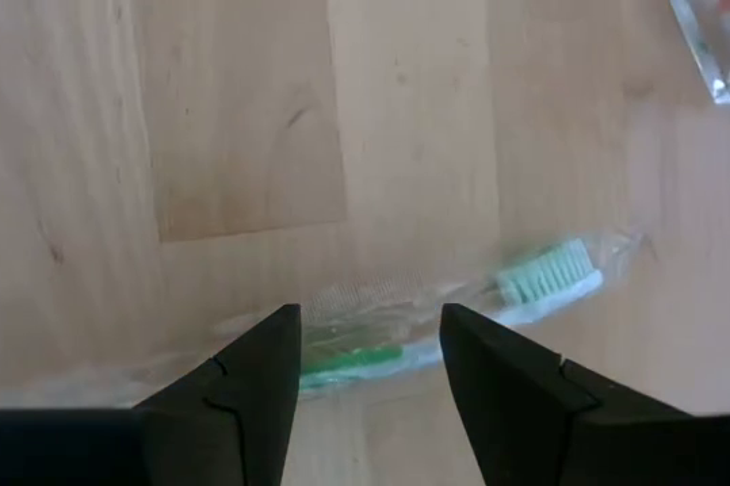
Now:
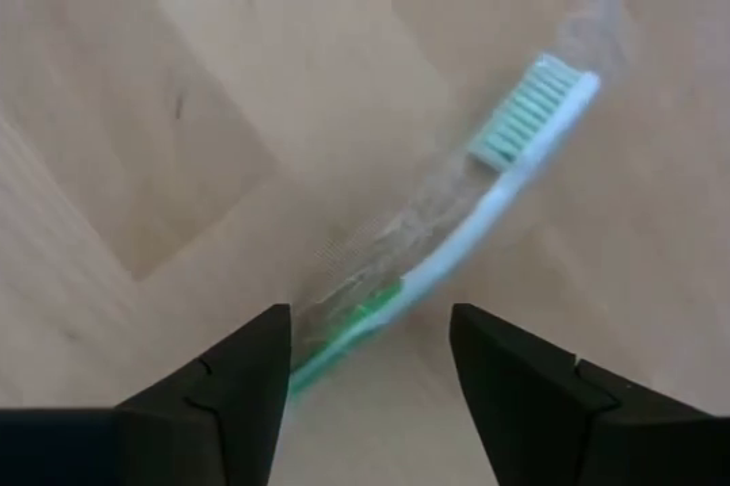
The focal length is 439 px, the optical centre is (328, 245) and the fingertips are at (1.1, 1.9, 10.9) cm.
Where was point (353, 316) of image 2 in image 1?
[351, 357]
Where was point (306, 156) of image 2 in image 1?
[376, 209]
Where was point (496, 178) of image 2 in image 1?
[505, 307]
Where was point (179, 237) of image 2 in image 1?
[224, 222]
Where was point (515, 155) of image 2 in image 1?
[529, 299]
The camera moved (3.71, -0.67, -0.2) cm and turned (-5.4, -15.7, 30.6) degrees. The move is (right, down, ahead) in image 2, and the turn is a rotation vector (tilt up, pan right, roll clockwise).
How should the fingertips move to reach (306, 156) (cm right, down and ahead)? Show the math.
Same point in image 1: (376, 209)
Lens distortion: small
With the camera's turn undone = (376, 209) rotated by (5.4, 15.7, -30.6) degrees = (461, 111)
Disparity in x = 461 − 306 = 155 px
Pixels from centre = 461 − 328 = 133 px
Depth = (focal length × move right − pixels from centre × move ahead) ÷ disparity = (439 × 3.71 − 133 × (-0.2)) ÷ 155 = (1628.69 − (-26.6)) ÷ 155 = 1655.29 ÷ 155 = 10.7 cm
Right of the camera = (x − centre x) × depth ÷ focal length = (306 − 328) × 10.7 ÷ 439 = -0.5 cm
Down from the camera = (y − centre y) × depth ÷ focal length = (156 − 245) × 10.7 ÷ 439 = -2.2 cm
From the fingertips = (right, down, depth) − fingertips = (-0.5, -2.2, 10.7) − (1.1, 1.9, 10.9) = (-1.6, -4.1, -0.2) cm
Between the fingers? no
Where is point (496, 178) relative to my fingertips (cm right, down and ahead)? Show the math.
Same point in image 1: (505, 307)
Lens distortion: small
With the camera's turn undone = (505, 307) rotated by (5.4, 15.7, -30.6) degrees = (658, 123)
Disparity in x = 658 − 496 = 162 px
Pixels from centre = 658 − 328 = 330 px
Depth = (focal length × move right − pixels from centre × move ahead) ÷ disparity = (439 × 3.71 − 330 × (-0.2)) ÷ 162 = (1628.69 − (-66)) ÷ 162 = 1694.69 ÷ 162 = 10.5 cm
Right of the camera = (x − centre x) × depth ÷ focal length = (496 − 328) × 10.5 ÷ 439 = 4.0 cm
Down from the camera = (y − centre y) × depth ÷ focal length = (178 − 245) × 10.5 ÷ 439 = -1.6 cm
From the fingertips = (right, down, depth) − fingertips = (4.0, -1.6, 10.5) − (1.1, 1.9, 10.9) = (2.9, -3.5, -0.4) cm
Between the fingers? no
